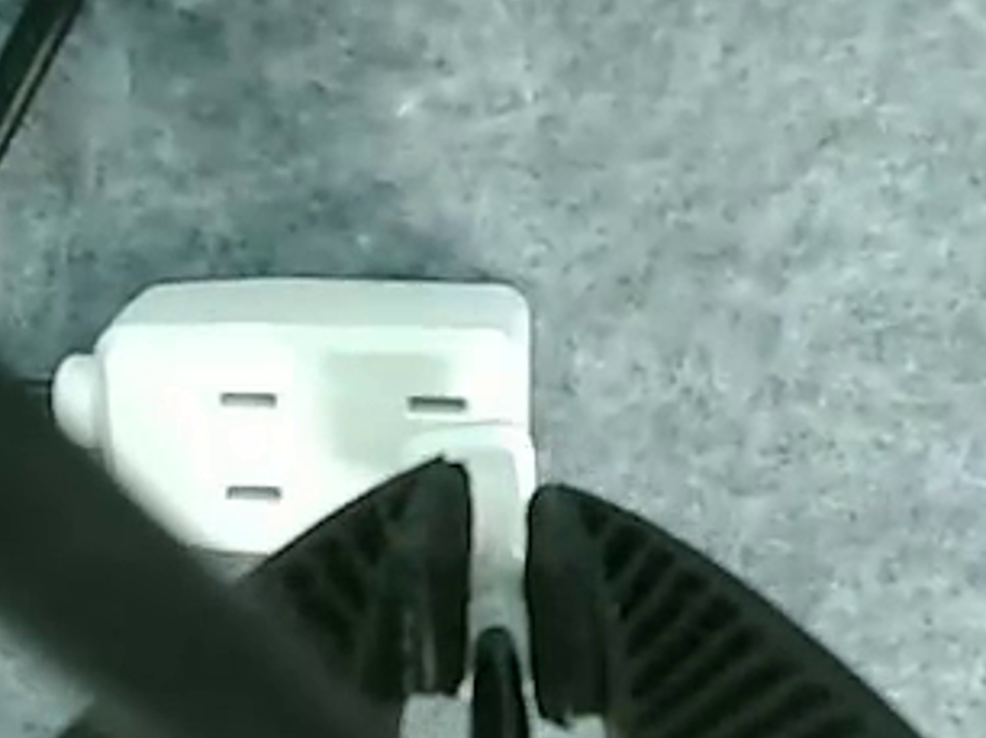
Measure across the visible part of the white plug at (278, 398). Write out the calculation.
Real size ≈ 5.1 cm
Endpoints: (94, 353), (532, 461)
Apparent size = sqrt((532 - 94)^2 + (461 - 353)^2) = 451 px
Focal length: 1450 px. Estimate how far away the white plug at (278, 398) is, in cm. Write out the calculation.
Depth = focal length * real size / apparent size = 1450 * 5.1 / 451 = 16.4 cm
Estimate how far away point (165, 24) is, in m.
0.168
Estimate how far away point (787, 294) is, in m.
0.178
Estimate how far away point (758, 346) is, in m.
0.180
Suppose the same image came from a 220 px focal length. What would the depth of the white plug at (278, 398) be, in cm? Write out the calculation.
Depth = focal length * real size / apparent size = 220 * 5.1 / 451 = 2.5 cm
